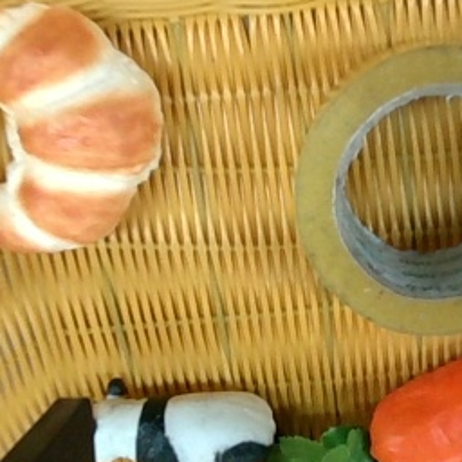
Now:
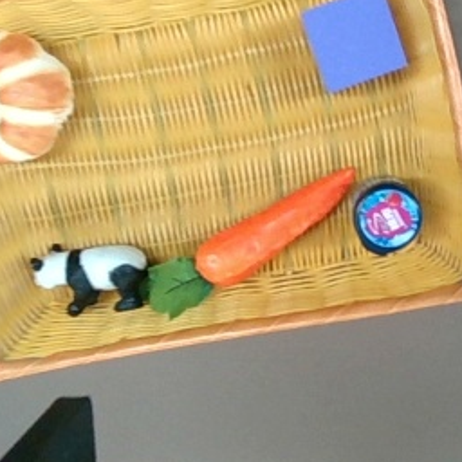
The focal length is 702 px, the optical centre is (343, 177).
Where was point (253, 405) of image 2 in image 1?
out of view
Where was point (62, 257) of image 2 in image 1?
[130, 413]
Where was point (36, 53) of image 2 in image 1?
[100, 53]
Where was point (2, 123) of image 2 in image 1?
[30, 186]
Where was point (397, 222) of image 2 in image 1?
out of view
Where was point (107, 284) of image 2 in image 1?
out of view
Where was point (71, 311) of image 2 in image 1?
out of view
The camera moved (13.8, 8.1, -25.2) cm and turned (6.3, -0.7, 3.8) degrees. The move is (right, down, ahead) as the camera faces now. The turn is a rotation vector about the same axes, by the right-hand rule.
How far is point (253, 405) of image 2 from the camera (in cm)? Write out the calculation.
In image 1: out of view, so can't triangulate
Estimated depth ≈ 59.1 cm
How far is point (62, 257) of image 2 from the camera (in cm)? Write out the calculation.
In image 1: (130, 413)
Lens distortion: small
With the camera's turn undone = (130, 413) rotated by (-6.3, 0.7, -3.8) degrees = (149, 516)
Disparity in y = 516 - 257 = 259 px
Pixels from centre = 516 - 177 = 339 px
Depth = (focal length * move down - pixels from centre * move ahead) / disparity = (702 * 8.1 - 339 * (-25.2)) / 259 = (5686.2 - (-8542.8)) / 259 = 14229 / 259 = 54.9 cm
